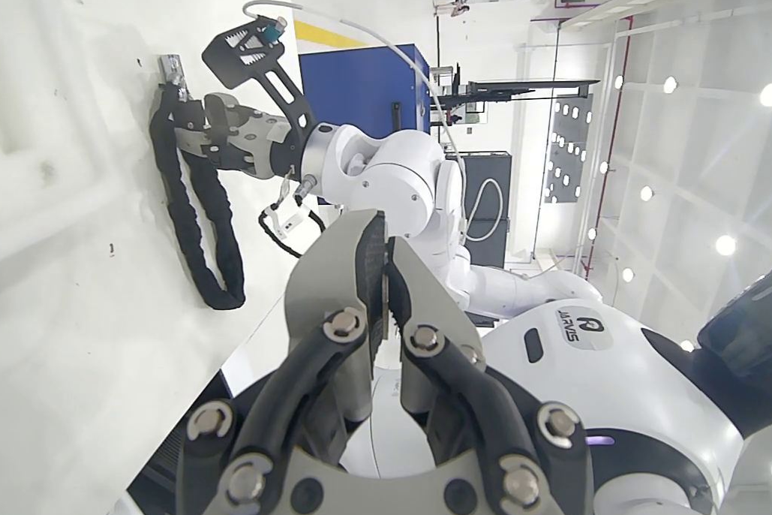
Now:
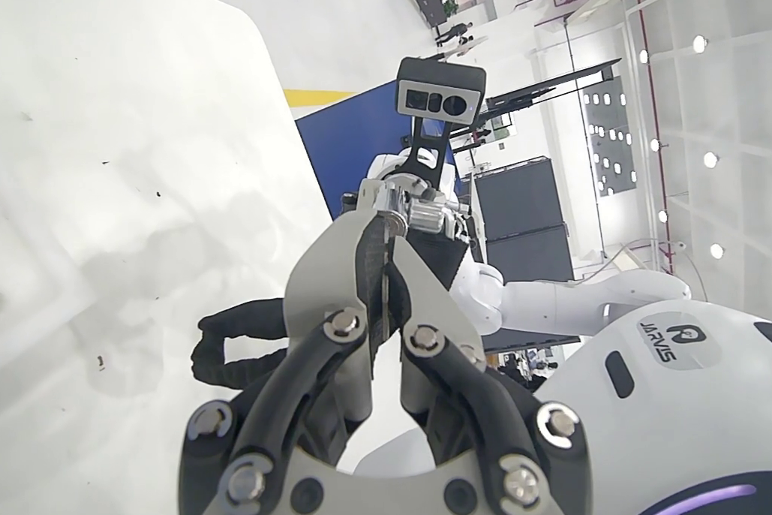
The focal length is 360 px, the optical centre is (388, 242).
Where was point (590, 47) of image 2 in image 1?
[575, 58]
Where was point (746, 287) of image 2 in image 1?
[644, 309]
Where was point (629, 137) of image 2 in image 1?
[584, 153]
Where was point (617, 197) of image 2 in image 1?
[558, 207]
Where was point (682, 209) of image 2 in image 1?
[610, 231]
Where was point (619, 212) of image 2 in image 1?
[556, 220]
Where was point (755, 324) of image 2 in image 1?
[642, 329]
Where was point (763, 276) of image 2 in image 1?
[659, 304]
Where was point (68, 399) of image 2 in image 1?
[82, 276]
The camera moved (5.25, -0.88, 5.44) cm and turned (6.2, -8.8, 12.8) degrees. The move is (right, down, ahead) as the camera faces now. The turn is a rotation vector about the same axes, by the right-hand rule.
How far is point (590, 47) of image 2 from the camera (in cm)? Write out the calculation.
In image 1: (575, 58)
Lens distortion: small
With the camera's turn undone = (575, 58) rotated by (-6.2, 8.8, -12.8) degrees = (593, 48)
Disparity in x = 593 - 590 = 3 px, too small to triangulate
Estimated depth ≈ 659.0 cm
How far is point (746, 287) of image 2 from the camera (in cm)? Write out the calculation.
In image 1: (644, 309)
Lens distortion: too large to triangulate
Estimated depth ≈ 471.7 cm
